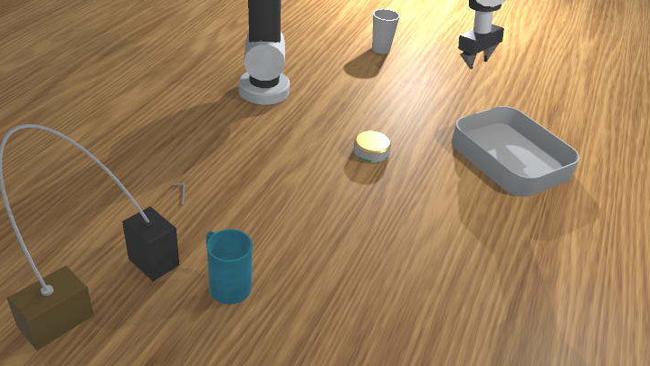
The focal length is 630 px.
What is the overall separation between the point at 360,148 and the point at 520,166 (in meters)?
0.377

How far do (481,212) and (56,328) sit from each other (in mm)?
844

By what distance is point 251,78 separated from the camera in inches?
61.90

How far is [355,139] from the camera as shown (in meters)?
1.438

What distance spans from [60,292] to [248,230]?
0.372 metres

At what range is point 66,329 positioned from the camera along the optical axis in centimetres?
100.7

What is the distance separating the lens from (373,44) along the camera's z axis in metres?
1.834

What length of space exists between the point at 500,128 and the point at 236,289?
2.766 ft

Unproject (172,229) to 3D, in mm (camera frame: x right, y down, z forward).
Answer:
(-263, 80, 1076)

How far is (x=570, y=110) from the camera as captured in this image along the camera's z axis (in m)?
1.675

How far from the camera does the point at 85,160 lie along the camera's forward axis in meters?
1.349

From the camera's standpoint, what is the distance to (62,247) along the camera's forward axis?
45.35 inches

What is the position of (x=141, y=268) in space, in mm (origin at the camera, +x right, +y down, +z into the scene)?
(-328, 153, 1117)

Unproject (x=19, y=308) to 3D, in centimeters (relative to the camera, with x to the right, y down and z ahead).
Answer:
(-46.6, 19.1, 95.0)

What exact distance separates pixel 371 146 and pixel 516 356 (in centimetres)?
56.2

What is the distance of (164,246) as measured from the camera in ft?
3.551

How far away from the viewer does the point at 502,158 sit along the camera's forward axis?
1.477 metres

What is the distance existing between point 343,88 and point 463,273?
0.674 metres
